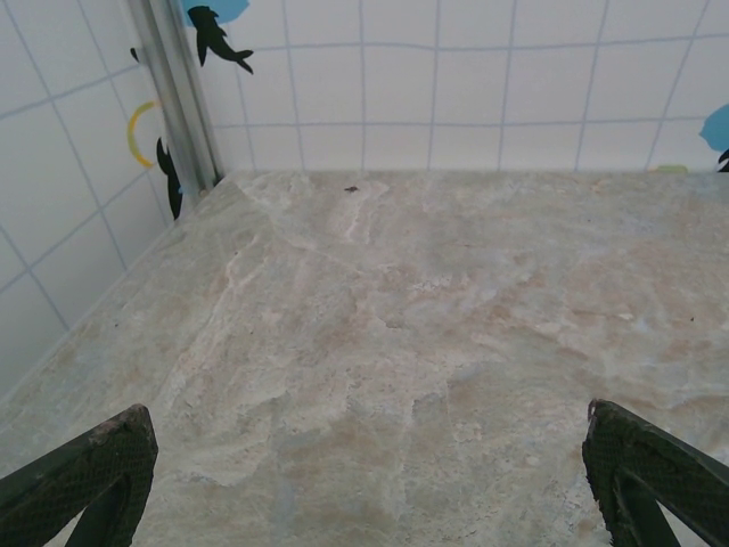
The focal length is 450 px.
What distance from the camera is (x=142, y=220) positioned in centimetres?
44.9

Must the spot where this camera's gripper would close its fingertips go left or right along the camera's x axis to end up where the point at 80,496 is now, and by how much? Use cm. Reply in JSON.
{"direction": "left", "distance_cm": 4.8}

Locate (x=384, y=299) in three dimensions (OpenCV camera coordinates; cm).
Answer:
(1.4, 1.6, 30.0)

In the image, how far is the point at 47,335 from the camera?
13.46 inches

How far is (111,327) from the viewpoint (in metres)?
0.299

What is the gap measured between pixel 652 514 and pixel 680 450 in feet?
0.061

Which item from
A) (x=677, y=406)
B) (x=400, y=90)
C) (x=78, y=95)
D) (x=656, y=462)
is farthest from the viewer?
(x=400, y=90)

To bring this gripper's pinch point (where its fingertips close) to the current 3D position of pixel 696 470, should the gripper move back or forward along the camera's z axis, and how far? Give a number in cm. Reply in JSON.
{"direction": "back", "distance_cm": 3.0}

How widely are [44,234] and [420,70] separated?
0.361m

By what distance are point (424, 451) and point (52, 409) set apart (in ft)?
0.673

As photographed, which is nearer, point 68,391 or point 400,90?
point 68,391

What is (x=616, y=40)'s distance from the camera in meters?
0.399

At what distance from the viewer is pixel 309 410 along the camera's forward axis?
232 millimetres

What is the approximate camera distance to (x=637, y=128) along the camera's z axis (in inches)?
17.29

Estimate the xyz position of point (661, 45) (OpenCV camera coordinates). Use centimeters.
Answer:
(26.7, -20.6, 39.5)

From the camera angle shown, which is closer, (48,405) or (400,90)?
(48,405)

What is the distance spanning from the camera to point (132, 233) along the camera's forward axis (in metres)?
0.434

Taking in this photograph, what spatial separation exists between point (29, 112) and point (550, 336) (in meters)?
0.390

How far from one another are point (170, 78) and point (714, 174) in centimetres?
53.7

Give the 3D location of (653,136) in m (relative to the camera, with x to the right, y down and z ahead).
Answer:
(0.289, -0.139, 0.441)

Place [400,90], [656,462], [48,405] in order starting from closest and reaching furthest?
[656,462], [48,405], [400,90]

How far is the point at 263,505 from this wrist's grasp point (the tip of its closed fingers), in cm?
12.7

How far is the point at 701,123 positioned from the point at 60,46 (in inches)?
22.43

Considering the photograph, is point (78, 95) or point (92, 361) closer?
point (92, 361)

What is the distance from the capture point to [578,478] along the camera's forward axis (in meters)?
0.192

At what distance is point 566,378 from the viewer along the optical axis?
235 mm

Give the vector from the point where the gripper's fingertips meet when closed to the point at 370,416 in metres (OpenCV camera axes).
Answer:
(0.002, 0.038, 0.131)
